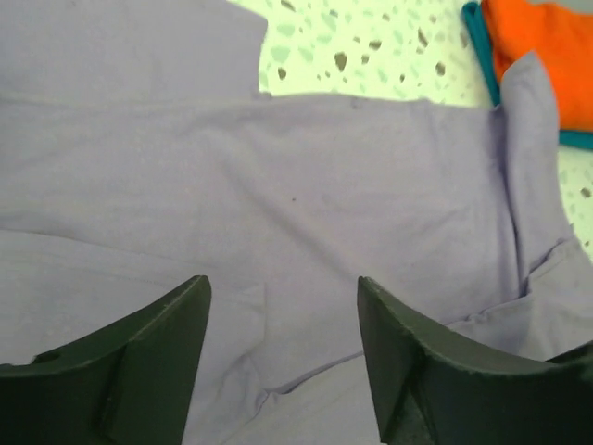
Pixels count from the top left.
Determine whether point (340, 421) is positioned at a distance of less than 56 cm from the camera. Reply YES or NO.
YES

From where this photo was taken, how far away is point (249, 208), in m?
0.286 m

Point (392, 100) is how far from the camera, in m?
0.385 m

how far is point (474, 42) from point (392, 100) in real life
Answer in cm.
19.0 cm

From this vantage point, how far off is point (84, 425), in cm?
6.2 cm

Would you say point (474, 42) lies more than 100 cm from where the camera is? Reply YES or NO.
NO

